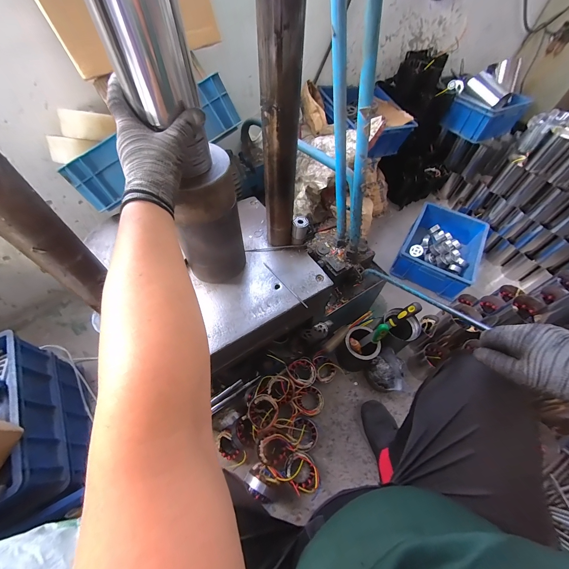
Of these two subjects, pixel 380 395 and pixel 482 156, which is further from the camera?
pixel 482 156

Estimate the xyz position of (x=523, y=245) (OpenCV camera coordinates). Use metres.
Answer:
(1.107, -0.182, 1.175)

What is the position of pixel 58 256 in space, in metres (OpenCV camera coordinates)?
(-0.327, -0.041, 0.367)

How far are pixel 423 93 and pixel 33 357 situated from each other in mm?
1751

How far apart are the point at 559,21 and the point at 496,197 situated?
5.129ft

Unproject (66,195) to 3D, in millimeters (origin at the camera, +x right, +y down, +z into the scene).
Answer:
(-709, -288, 824)

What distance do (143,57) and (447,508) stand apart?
67.9 cm

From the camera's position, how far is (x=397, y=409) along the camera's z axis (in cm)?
85.6

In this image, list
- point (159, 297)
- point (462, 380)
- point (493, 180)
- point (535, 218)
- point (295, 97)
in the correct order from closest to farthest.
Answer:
point (159, 297) → point (295, 97) → point (462, 380) → point (535, 218) → point (493, 180)

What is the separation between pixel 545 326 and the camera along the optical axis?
13.37 inches

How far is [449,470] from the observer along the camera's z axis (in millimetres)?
404

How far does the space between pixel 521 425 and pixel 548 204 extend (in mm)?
1005

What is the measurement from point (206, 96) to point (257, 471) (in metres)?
0.95

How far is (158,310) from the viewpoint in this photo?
21.0 cm

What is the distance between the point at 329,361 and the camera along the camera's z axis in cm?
89.8

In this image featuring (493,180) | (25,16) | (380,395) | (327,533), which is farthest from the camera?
(493,180)

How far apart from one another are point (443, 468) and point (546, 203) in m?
1.14

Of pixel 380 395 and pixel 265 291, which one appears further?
pixel 380 395

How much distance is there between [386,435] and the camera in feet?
2.50

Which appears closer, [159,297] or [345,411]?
[159,297]

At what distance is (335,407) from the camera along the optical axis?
0.86m

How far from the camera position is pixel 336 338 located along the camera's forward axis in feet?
3.03

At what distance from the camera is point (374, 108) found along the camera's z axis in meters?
1.10
